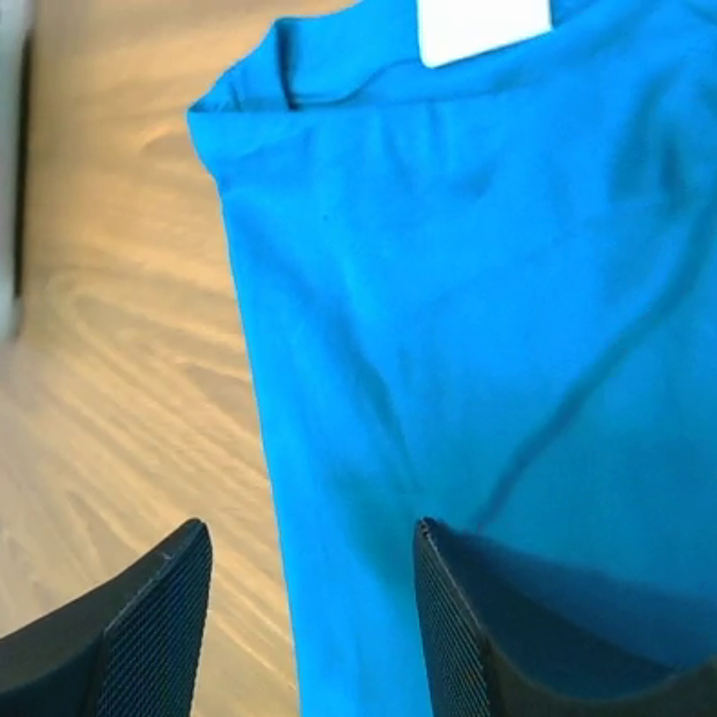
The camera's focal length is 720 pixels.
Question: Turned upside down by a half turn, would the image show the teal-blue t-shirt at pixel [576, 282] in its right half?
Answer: no

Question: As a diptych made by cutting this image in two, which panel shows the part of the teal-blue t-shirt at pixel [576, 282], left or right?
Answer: right

